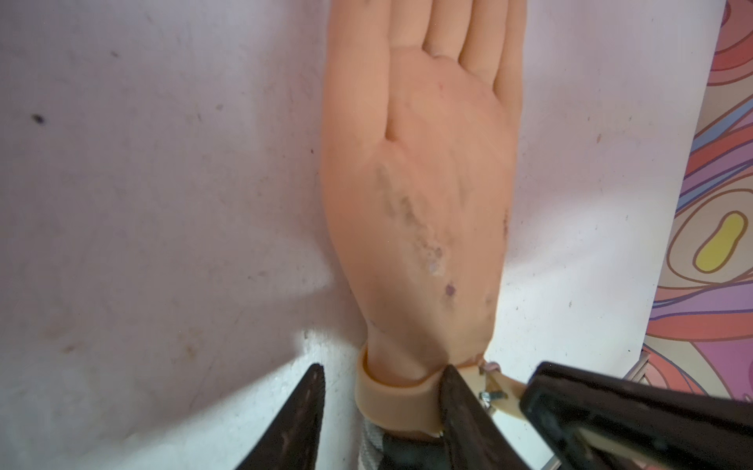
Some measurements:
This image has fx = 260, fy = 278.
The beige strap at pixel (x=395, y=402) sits 0.9 centimeters from the gripper's fingertips.
